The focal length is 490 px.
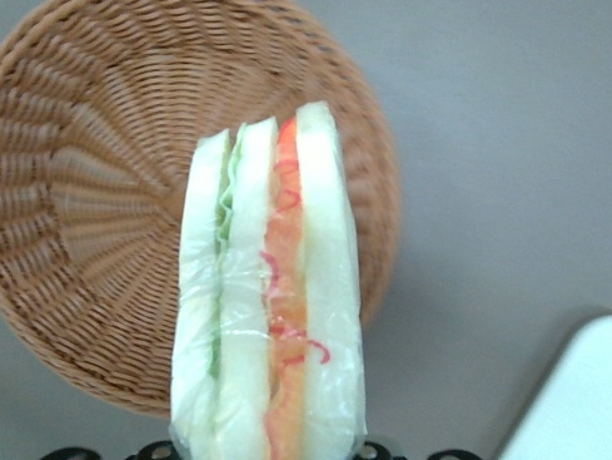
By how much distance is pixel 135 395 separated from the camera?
1.123 ft

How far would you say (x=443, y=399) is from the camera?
1.213 feet

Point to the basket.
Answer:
[76,187]

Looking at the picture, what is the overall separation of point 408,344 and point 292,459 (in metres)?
0.28

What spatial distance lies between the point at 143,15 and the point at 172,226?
0.14 meters

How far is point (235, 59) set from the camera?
0.34 metres

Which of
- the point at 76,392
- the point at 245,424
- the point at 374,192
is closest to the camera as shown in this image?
the point at 245,424

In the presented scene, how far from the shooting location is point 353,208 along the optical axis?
0.33 metres

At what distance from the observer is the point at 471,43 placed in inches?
13.18

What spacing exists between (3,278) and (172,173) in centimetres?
13.9

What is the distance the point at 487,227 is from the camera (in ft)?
1.15

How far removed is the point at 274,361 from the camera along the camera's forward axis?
0.376 ft

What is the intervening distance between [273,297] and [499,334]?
0.29 m

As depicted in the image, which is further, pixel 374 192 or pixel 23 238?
pixel 23 238

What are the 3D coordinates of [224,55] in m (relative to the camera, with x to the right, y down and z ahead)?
(-0.056, -0.120, 0.345)

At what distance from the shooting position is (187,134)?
355 mm

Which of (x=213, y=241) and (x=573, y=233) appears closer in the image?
(x=213, y=241)

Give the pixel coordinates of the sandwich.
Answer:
(268, 325)

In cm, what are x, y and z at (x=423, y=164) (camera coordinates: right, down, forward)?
(8.4, -4.6, 34.8)
